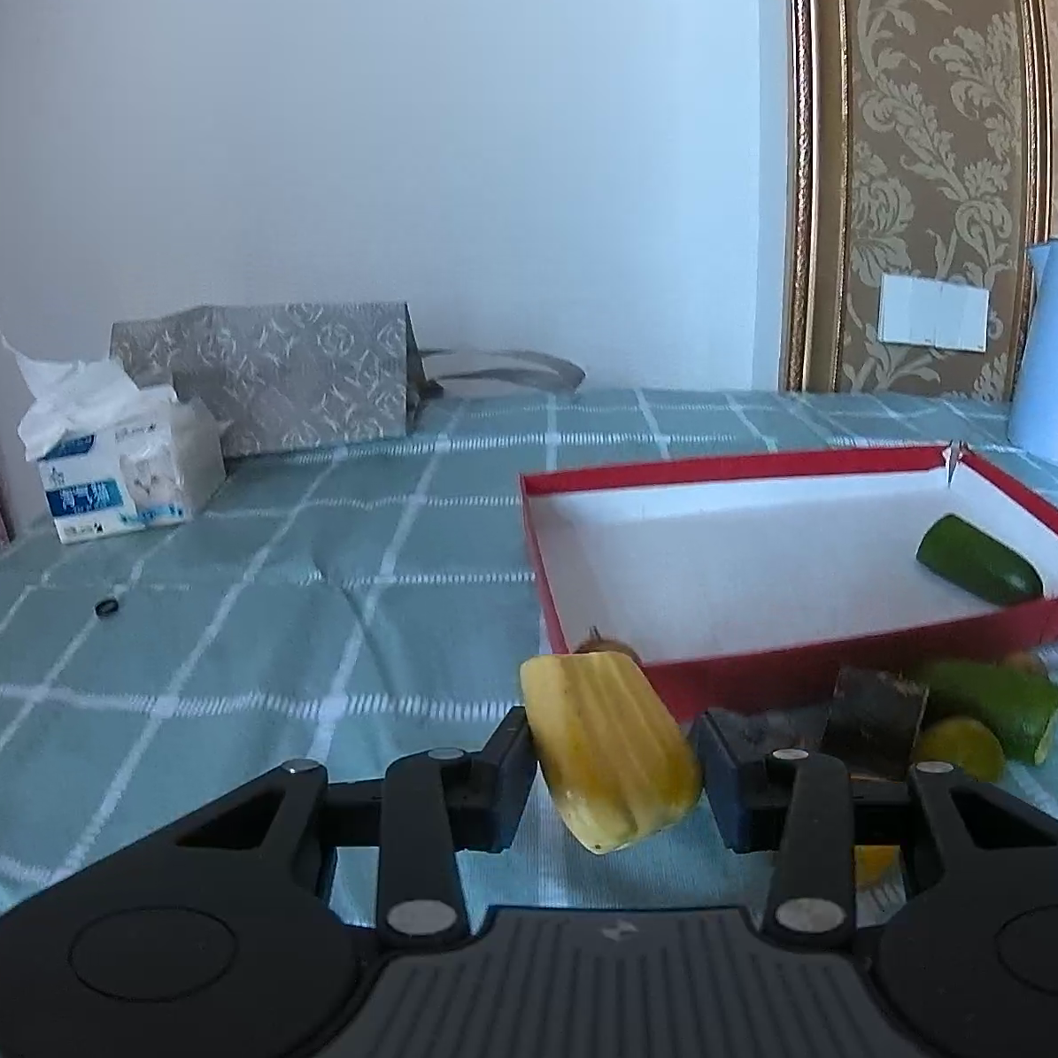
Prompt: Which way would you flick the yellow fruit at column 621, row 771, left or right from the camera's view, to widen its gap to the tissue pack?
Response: right

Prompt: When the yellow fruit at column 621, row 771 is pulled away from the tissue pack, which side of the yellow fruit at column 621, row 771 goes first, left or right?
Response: right

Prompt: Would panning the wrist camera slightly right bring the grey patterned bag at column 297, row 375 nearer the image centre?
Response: no

